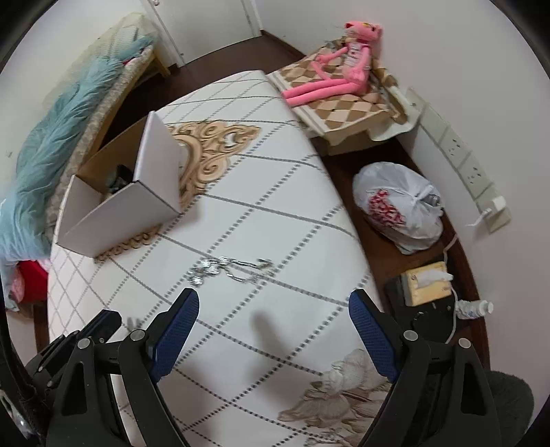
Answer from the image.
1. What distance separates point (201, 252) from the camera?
Maybe 18.8 cm.
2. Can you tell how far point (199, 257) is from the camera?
That's 18.6 cm.
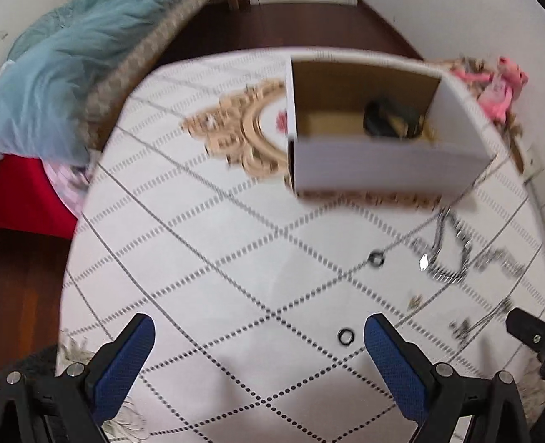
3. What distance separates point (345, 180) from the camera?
Maybe 20.5 cm.
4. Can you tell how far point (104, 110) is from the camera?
That's 39.7 cm.
